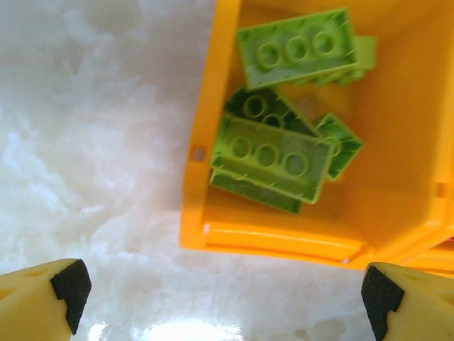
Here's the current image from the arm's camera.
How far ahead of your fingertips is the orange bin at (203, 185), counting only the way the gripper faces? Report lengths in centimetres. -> 3.5
